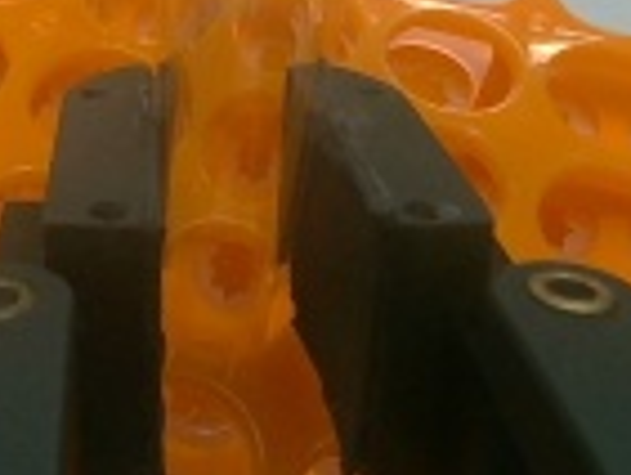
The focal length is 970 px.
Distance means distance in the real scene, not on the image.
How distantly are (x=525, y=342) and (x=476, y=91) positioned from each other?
0.078 metres

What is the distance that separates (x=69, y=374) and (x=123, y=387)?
1.4 cm

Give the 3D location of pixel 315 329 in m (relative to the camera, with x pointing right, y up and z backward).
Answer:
(0.000, -0.008, -0.092)

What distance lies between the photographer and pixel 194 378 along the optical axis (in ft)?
0.311

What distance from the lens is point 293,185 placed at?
8.8cm

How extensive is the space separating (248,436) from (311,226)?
2.1cm

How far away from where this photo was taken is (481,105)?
14.2 centimetres

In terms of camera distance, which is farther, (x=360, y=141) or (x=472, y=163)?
(x=472, y=163)

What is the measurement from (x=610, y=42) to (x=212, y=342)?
84 millimetres

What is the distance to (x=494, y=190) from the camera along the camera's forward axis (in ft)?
0.430

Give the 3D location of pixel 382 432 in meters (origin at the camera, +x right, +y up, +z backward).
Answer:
(0.005, -0.016, -0.082)

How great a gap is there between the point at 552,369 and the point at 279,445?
37mm

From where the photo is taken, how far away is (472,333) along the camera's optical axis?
8.0 centimetres

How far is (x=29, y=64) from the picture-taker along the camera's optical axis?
0.127 m

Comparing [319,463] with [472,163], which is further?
[472,163]

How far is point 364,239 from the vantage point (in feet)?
0.262

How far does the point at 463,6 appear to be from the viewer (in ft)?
0.482

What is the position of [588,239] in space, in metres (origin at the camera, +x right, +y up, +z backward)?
(0.034, 0.000, -0.133)

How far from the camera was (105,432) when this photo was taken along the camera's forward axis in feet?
0.262
